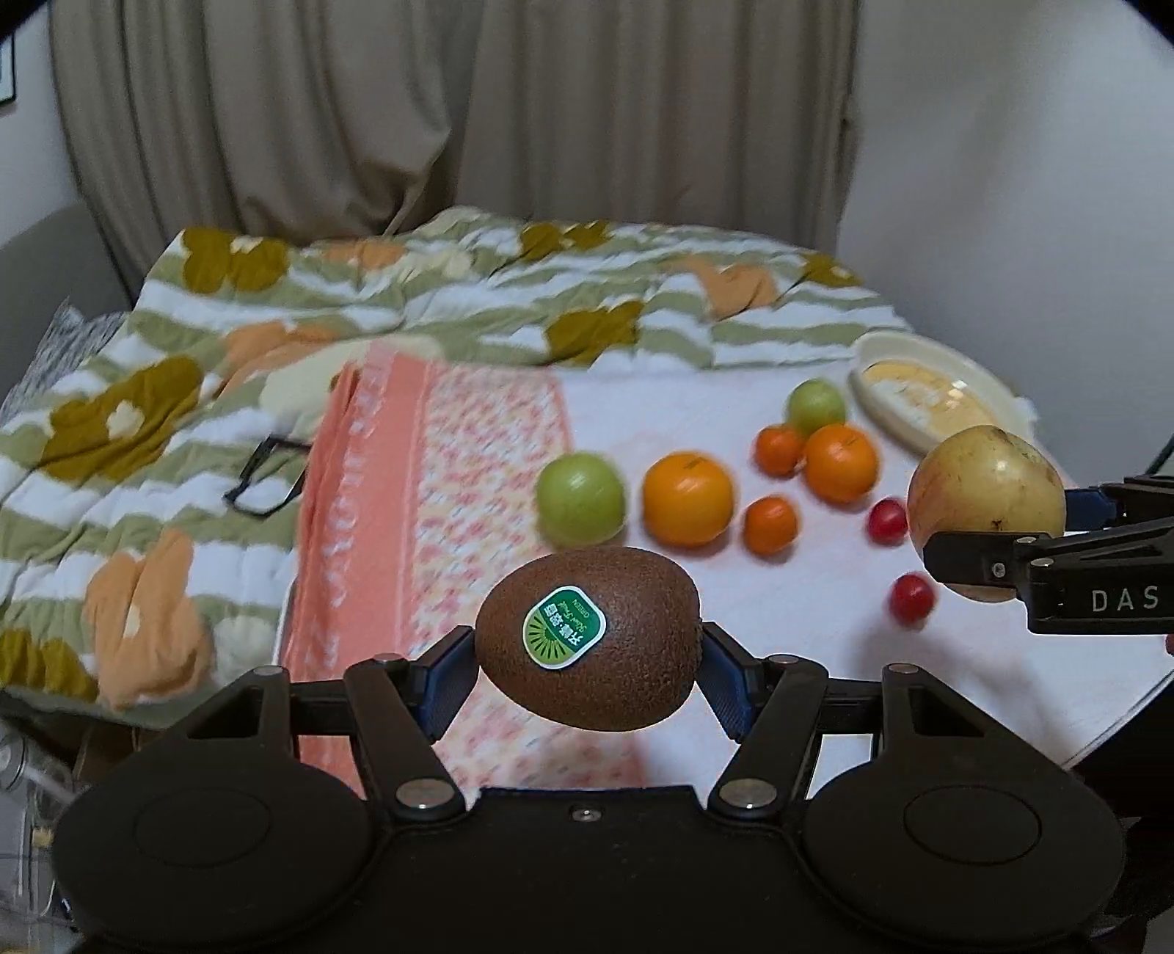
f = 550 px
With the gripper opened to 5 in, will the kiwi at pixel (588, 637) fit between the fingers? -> Yes.
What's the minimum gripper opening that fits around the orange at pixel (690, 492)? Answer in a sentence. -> It's about 2.2 in across.
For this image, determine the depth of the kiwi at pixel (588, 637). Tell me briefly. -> Looks like 5.0 in.
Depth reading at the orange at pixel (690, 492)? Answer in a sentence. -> That's 12.2 in.
